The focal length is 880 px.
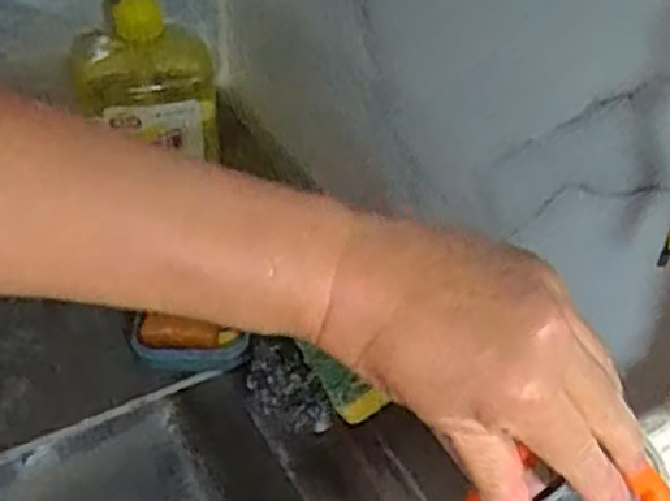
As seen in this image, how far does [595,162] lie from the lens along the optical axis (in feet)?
1.455

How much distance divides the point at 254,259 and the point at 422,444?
383 millimetres

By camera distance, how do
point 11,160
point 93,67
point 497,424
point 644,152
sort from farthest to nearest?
point 93,67, point 644,152, point 497,424, point 11,160

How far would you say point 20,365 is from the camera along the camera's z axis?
727 mm

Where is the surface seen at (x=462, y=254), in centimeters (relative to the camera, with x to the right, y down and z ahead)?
(4.7, 0.1, 32.3)

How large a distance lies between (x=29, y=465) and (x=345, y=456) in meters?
0.377

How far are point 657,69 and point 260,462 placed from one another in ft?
1.842

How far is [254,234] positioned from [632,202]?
211 mm

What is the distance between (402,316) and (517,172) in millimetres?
219

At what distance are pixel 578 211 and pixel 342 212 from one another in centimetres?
18.9

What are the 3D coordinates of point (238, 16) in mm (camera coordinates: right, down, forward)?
(-90, -221, 843)

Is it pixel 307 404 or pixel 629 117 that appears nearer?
pixel 629 117

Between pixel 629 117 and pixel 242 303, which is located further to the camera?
pixel 629 117

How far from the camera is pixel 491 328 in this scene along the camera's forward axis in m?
0.306

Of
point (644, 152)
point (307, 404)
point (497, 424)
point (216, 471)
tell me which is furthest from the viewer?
point (216, 471)

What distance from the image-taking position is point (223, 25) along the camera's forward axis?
0.849 metres

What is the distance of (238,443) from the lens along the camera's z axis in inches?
32.24

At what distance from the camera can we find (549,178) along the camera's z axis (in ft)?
1.570

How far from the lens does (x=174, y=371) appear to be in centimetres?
71.3

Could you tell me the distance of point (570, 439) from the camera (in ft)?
1.052

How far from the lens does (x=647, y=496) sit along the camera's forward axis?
374 millimetres

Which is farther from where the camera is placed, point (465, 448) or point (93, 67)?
point (93, 67)

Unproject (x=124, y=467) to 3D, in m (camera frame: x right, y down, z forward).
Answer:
(-0.209, 0.216, 0.884)
